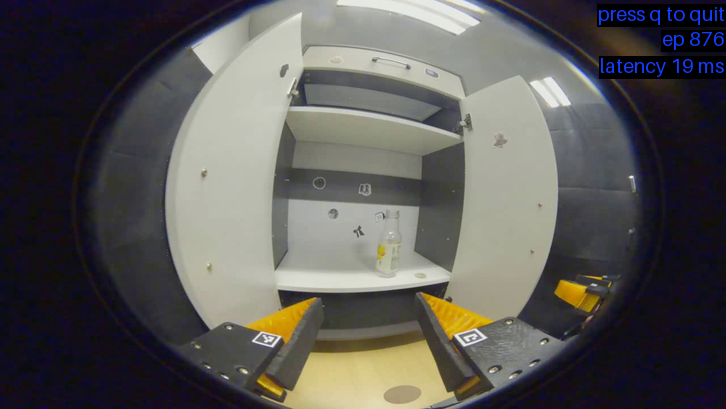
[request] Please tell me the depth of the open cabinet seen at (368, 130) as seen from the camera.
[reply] 48.8cm
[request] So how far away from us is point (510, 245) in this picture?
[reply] 28.8cm
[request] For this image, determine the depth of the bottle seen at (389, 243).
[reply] 46.3cm
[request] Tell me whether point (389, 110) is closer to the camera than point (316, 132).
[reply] no
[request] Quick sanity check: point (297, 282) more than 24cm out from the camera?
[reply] yes
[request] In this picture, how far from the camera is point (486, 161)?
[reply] 37.0cm
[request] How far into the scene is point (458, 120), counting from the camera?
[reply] 46.0cm
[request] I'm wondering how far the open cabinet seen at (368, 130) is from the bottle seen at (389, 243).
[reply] 36.8cm
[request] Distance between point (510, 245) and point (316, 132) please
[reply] 62.3cm
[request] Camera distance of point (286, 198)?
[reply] 56.9cm
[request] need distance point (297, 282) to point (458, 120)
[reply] 70.3cm
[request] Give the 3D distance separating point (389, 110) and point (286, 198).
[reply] 53.0cm
